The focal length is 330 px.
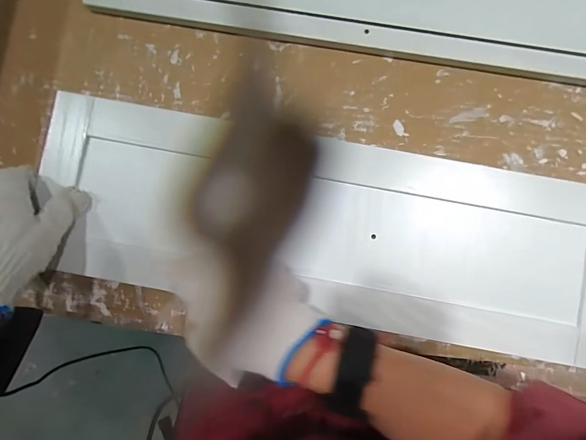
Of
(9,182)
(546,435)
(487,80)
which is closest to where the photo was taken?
(546,435)

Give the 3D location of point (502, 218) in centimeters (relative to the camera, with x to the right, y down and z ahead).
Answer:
(21.7, -0.1, 32.9)

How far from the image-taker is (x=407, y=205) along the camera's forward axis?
33.2cm

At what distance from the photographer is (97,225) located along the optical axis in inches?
13.49

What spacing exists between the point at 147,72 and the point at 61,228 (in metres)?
0.18

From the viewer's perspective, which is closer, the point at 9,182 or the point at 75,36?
the point at 9,182

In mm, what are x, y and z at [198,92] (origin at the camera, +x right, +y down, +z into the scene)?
(-99, -135, 352)

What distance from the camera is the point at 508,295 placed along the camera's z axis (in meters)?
0.33

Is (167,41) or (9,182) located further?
(167,41)

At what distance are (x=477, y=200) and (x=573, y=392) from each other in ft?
0.71

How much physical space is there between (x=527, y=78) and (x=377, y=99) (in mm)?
163

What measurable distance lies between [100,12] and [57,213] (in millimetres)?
215

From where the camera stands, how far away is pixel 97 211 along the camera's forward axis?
0.34 meters

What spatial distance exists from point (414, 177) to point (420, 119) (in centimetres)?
6.5

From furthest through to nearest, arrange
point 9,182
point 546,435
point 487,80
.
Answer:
point 487,80, point 9,182, point 546,435

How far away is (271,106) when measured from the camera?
1.135ft

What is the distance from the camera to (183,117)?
345mm

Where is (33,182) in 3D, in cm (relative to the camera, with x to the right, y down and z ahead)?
(-24.9, -3.6, 32.9)

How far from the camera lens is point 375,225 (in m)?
0.33

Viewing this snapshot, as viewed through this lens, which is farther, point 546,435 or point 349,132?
point 349,132

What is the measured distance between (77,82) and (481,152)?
1.416ft

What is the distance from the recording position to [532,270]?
32.4 cm

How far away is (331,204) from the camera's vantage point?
32.6cm
